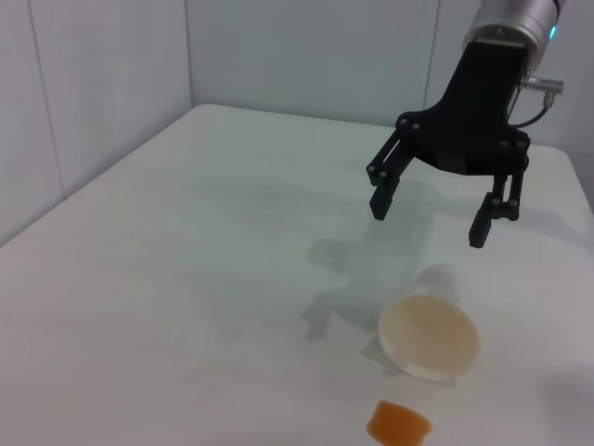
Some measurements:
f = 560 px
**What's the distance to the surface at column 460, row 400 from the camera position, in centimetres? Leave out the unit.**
41.1

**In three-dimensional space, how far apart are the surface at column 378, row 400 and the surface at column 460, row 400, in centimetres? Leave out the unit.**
6.0

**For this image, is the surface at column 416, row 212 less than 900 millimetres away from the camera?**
Yes

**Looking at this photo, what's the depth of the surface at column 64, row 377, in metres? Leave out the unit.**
0.407

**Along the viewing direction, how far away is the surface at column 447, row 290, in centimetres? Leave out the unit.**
52.6

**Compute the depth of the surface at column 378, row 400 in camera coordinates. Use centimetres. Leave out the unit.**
40.5

